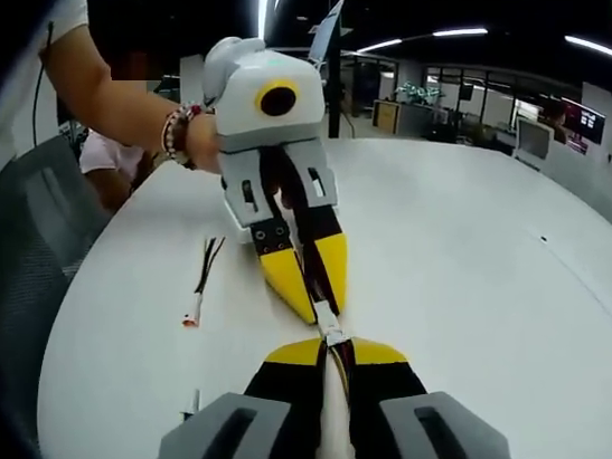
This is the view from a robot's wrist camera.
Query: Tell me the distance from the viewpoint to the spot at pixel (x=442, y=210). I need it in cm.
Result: 25.8 cm.
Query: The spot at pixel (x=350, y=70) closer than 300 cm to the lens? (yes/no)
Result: No.
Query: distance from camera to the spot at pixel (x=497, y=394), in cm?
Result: 7.7 cm.
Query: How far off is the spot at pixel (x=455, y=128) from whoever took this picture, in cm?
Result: 363.1 cm.
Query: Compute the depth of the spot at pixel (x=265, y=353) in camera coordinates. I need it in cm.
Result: 12.3 cm.
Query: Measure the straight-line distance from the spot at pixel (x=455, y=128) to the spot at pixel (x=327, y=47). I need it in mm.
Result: 4563 mm.
